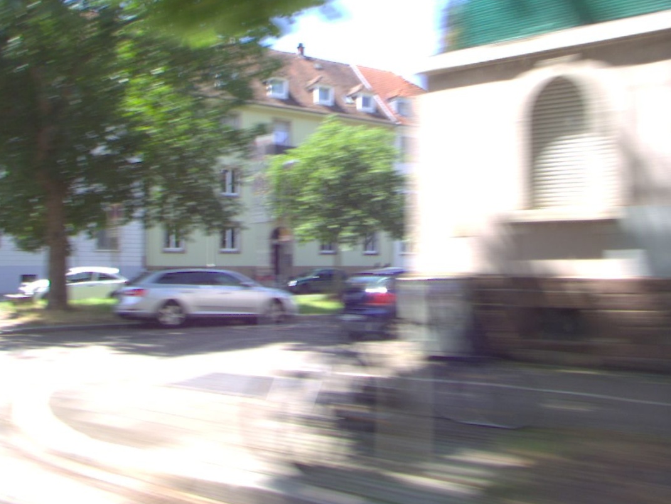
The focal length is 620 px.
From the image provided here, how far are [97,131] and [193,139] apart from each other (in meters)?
3.27

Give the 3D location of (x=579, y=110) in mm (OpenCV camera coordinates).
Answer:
(3144, -1756, 8030)

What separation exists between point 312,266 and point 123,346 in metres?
29.1

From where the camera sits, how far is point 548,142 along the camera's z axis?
8234 millimetres

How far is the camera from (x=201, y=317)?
15.4m

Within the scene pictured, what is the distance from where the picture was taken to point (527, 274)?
27.0 feet

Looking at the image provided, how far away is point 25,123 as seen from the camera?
1532cm

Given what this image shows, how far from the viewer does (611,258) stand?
7706 mm

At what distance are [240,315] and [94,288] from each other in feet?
36.5

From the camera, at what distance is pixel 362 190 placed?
73.2 feet

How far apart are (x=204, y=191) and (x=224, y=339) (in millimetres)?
6056

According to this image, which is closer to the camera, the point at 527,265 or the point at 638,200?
the point at 638,200

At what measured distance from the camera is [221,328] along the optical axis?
1468 centimetres

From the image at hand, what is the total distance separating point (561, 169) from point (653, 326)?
86.1 inches

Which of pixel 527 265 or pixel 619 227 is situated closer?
pixel 619 227

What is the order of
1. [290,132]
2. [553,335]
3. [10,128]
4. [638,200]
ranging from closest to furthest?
[638,200], [553,335], [10,128], [290,132]

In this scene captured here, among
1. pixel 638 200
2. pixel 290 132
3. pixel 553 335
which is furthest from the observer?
pixel 290 132

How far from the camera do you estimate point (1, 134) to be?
48.2 feet

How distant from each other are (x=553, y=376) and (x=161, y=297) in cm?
1021

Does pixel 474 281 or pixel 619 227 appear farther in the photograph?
pixel 474 281

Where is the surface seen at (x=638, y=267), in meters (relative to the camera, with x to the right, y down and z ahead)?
(3.67, 0.18, 7.52)

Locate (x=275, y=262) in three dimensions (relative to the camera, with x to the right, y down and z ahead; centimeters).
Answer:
(-397, 68, 4047)

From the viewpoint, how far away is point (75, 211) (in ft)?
59.6
